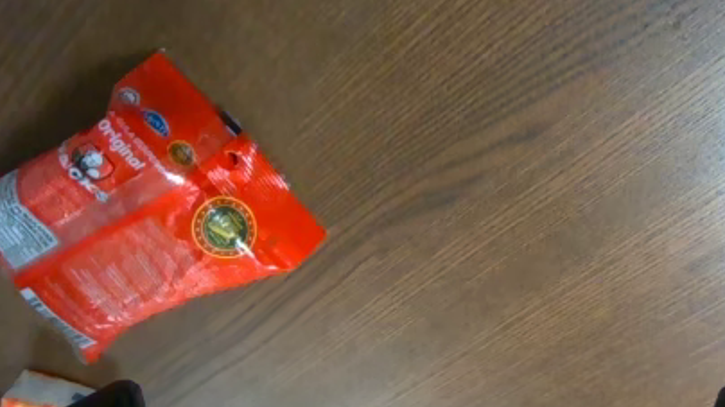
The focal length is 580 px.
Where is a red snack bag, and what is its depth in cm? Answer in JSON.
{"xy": [149, 216], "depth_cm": 25.5}
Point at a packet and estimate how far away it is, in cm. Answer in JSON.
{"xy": [42, 393], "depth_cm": 33.5}
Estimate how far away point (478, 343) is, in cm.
30.8
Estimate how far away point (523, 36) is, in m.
0.245
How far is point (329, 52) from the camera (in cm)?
25.6
